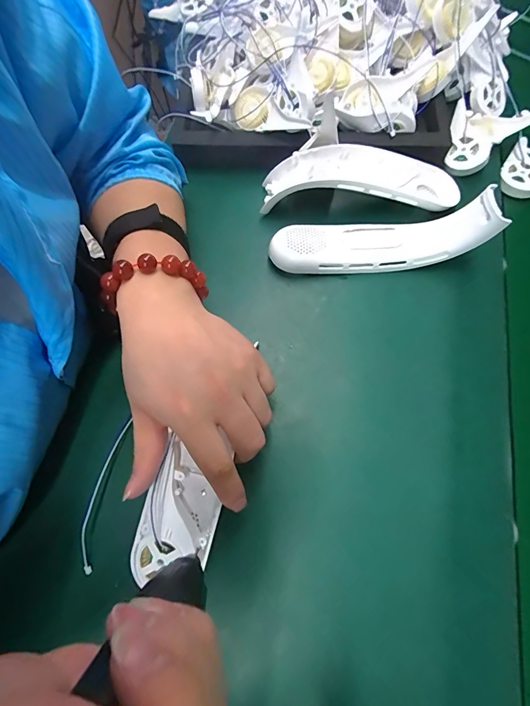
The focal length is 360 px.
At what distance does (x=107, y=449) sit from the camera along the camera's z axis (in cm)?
30.1

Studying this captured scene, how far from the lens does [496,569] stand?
25.6 cm

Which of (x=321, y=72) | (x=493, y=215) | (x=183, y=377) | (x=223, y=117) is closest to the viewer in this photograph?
(x=183, y=377)

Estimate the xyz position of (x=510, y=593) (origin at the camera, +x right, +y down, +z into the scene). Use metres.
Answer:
(0.169, 0.165, 0.252)

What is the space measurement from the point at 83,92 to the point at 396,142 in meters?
0.29

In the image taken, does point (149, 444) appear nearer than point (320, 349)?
Yes

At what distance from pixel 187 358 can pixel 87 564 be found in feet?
0.58

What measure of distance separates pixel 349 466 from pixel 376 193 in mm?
257

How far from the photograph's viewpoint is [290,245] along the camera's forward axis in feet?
1.10

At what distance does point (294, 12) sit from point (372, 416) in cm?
44.8

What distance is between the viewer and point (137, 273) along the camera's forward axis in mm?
251

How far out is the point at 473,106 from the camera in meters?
0.40

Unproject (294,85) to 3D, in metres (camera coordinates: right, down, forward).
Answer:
(0.030, -0.265, 0.346)

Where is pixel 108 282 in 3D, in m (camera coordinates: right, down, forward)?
(-0.111, -0.050, 0.250)

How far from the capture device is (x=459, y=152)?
1.234ft

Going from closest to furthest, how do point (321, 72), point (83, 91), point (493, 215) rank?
point (83, 91) → point (493, 215) → point (321, 72)

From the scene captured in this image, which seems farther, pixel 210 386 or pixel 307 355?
pixel 307 355

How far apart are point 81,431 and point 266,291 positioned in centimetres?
20.4

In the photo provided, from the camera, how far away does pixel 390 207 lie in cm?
36.0

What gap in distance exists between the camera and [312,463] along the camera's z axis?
0.965ft

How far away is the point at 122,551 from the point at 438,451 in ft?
0.86

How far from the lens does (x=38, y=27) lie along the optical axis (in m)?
0.21

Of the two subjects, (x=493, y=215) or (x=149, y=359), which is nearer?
(x=149, y=359)
